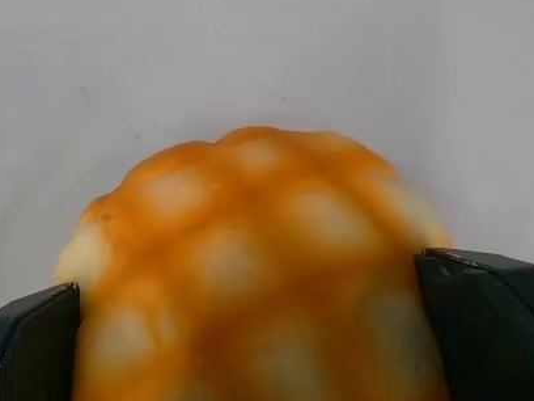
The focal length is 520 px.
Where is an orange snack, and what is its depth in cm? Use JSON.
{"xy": [259, 378], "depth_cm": 7.3}
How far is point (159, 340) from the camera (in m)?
0.079
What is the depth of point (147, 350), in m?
0.079
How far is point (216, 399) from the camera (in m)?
0.072
